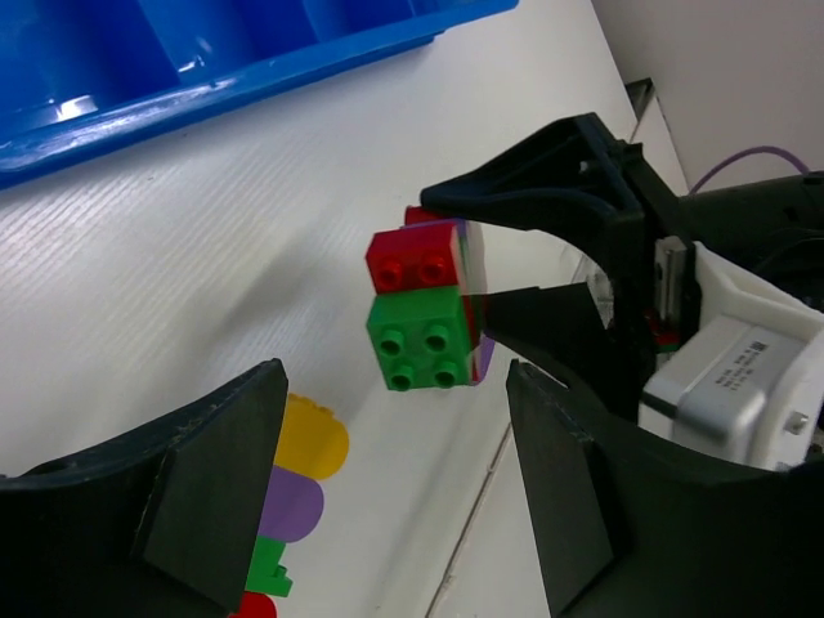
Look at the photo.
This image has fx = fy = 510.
Q1. Please find the distance between the blue bin at pixel 101,76 and the gripper's fingertips. Answer in inches.
A1. 8.9

